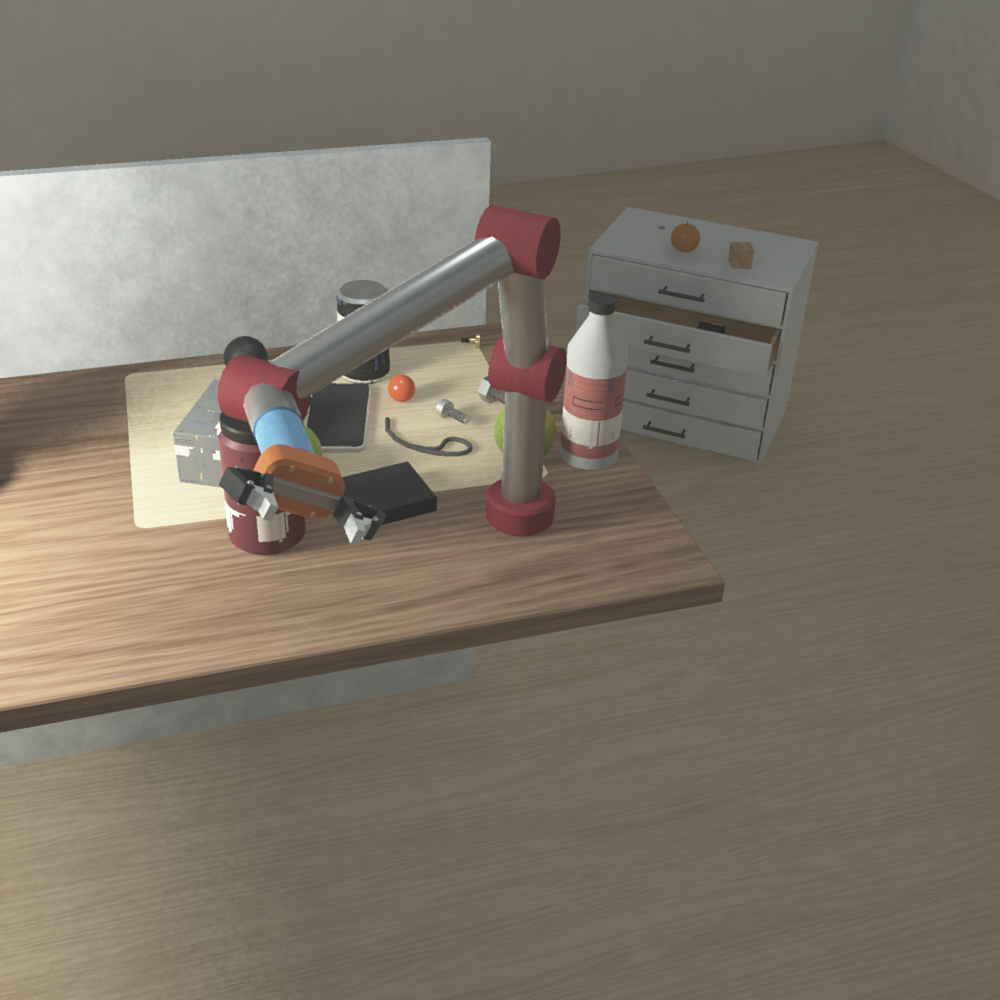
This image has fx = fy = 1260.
- lens-to-box near x=392, y=491 distance: 5 ft.
- lens-to-bolt near x=450, y=411 distance: 5 ft.
- lens-to-bottle near x=594, y=389 distance: 5 ft.
- lens-to-surface at x=490, y=69 distance: 15 ft.
